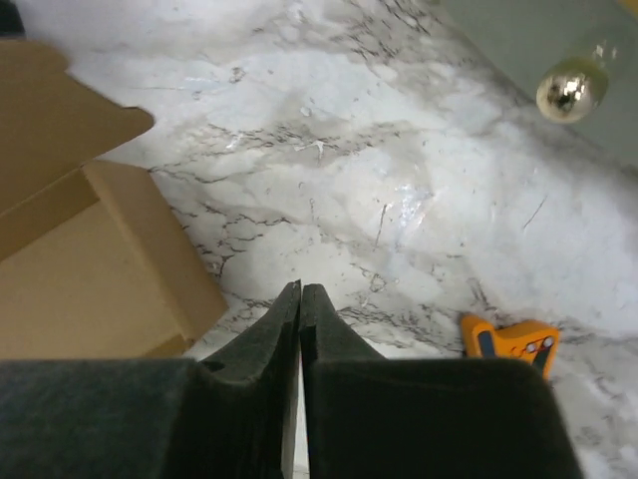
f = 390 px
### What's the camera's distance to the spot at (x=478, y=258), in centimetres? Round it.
roughly 22 centimetres

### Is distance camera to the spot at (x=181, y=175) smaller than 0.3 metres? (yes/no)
yes

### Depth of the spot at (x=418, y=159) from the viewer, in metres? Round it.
roughly 0.21 metres

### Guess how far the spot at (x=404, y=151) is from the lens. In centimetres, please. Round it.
roughly 21 centimetres

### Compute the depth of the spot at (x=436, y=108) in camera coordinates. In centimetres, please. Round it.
roughly 21 centimetres

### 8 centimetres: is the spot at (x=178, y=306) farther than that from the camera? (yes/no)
yes

